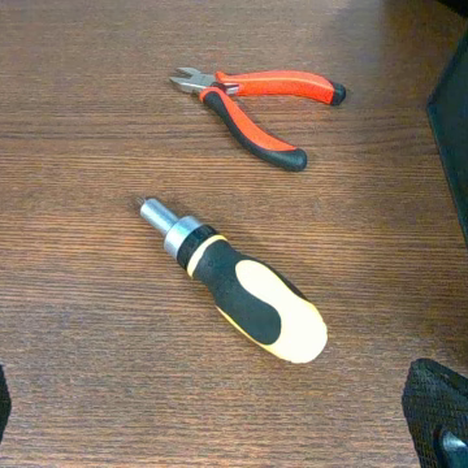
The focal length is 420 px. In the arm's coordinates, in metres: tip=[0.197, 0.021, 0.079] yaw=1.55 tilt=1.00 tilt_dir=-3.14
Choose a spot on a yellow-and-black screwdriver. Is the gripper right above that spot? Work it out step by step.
Yellow-and-black screwdriver: at (264, 306)
Going straight down, the gripper lands at: (214, 432)
Error right in the picture ≈ 0.021 m
Error up in the picture ≈ 0.044 m
Picture right, in the arm's axes = (cos(yaw), sin(yaw)) = (cos(1.55), sin(1.55)) = (0.021, 1.000)
Picture up, in the arm's axes = (-sin(yaw), cos(yaw)) = (-1.000, 0.021)
Move = error right · picture right + error up · picture up = 0.021 · (0.021, 1.000) + 0.044 · (-1.000, 0.021) = (-0.044, 0.022) m
New position = tip + move = (0.197, 0.021) + (-0.044, 0.022) = (0.153, 0.043) m
Length of the move = √((-0.044)² + 0.022²) = 0.049 m
Lined up (within 0.02 m)? 0.049 ≥ 0.02, so no
